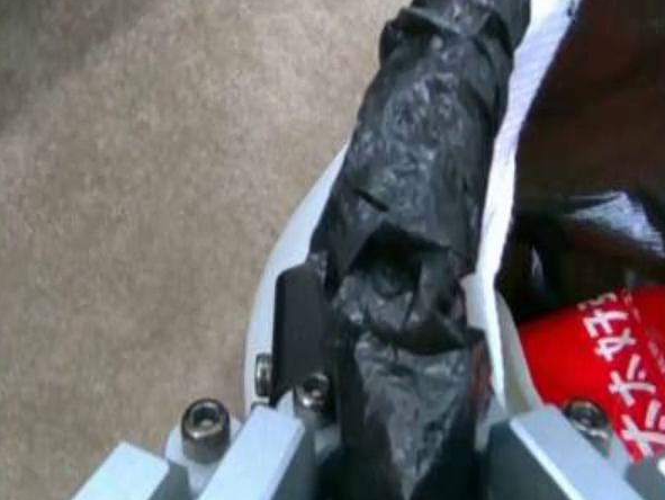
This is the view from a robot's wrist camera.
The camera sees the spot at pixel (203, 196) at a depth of 45.8cm.
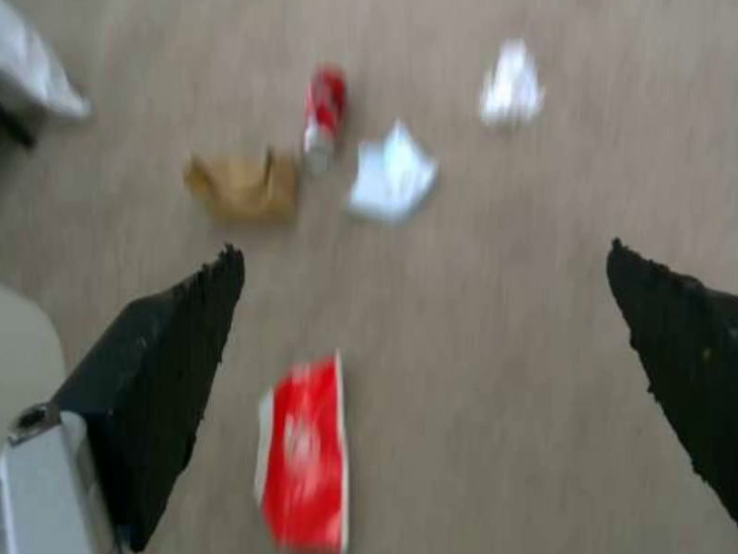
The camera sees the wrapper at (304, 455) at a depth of 50.0cm.
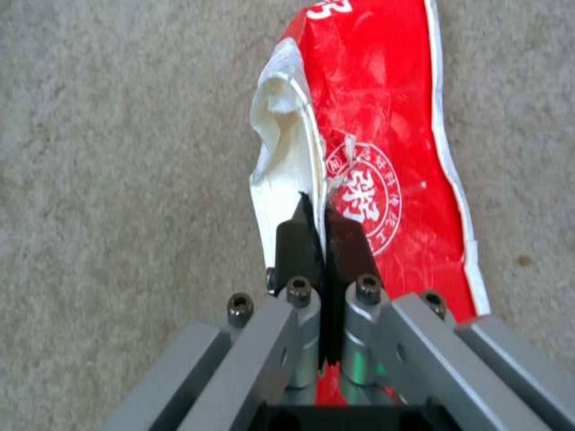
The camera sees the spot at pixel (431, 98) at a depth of 14.0cm.
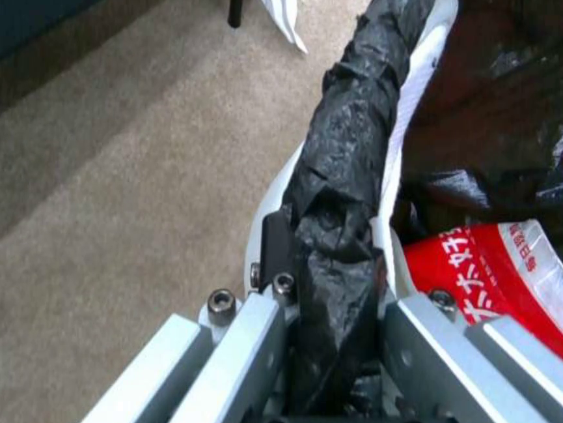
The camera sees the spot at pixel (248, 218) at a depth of 49.2cm.
